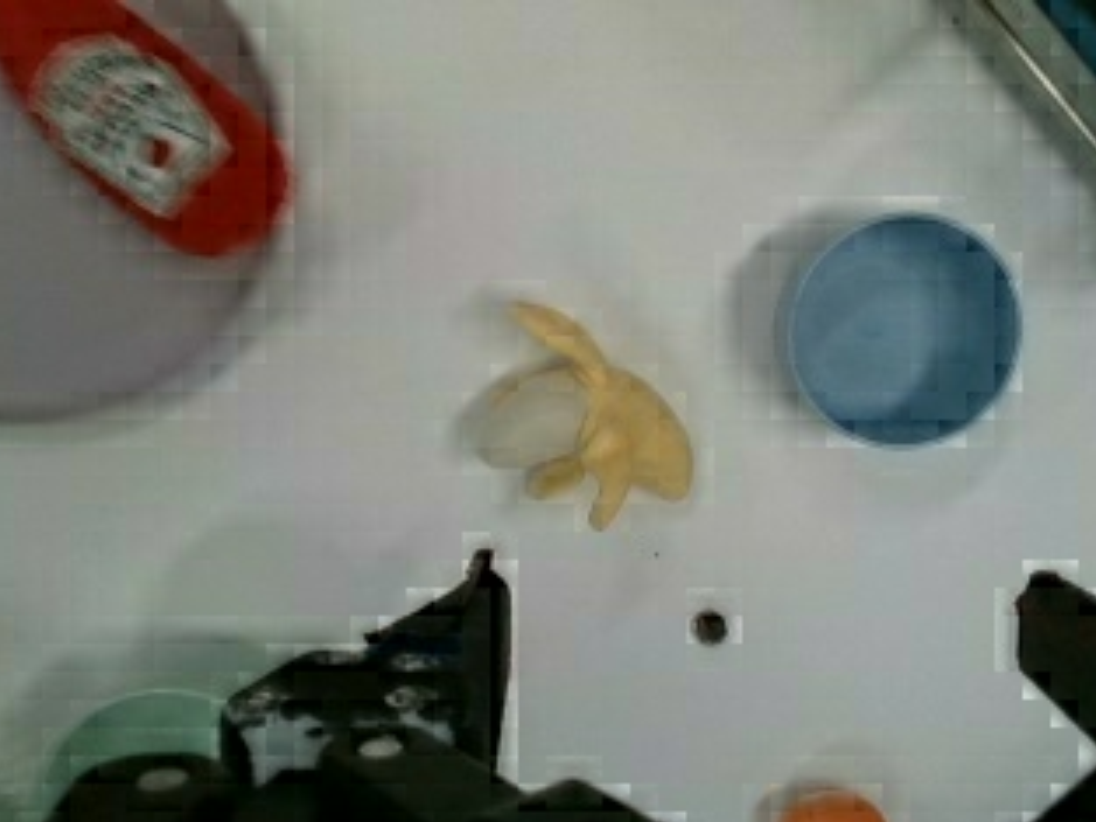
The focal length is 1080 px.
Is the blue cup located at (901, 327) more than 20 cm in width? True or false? False.
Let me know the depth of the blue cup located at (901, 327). Close to 52.5 cm.
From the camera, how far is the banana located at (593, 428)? It's 52.4 cm away.
